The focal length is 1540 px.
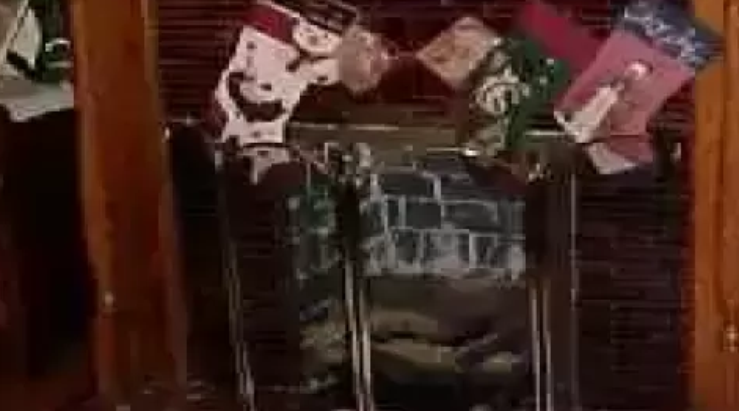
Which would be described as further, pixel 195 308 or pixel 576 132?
pixel 195 308

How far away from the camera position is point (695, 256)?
2.78 meters

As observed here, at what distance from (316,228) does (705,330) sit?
2.52 feet

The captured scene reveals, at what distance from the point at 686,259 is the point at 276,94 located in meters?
0.82

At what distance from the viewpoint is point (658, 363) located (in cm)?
288

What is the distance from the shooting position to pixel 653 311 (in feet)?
9.34

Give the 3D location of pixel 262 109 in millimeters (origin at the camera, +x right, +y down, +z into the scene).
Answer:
(-200, -182, 2915)

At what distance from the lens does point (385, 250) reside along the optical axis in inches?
115

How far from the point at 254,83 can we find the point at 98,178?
1.39 feet

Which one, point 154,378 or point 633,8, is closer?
point 633,8

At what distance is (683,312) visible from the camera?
283 cm

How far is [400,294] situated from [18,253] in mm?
872

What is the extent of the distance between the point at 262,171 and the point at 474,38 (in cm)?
46

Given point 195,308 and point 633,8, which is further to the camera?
point 195,308

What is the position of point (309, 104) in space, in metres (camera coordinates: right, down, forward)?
(-0.11, -0.19, 2.91)

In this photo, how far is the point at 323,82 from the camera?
290cm

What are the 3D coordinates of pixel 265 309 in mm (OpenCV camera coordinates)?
(-206, 209, 3120)

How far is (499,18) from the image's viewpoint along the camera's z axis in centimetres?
280

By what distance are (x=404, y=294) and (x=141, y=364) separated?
2.14 feet

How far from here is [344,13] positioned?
289 centimetres

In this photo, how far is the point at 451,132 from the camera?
277 cm
